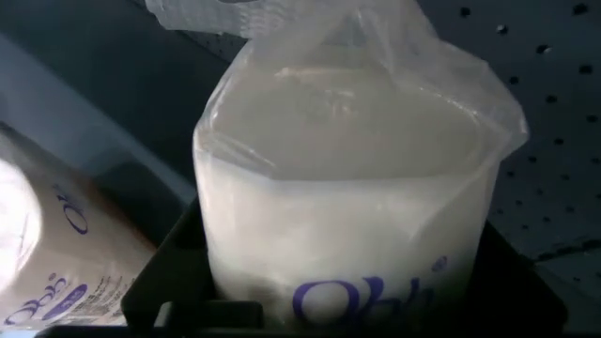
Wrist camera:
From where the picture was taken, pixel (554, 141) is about 209 mm away.
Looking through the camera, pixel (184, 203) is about 321 mm away.
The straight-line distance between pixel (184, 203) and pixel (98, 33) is 298 mm.
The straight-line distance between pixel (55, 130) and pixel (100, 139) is 54 mm.
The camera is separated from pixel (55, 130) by 354 mm.
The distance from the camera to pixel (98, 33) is 427 mm.
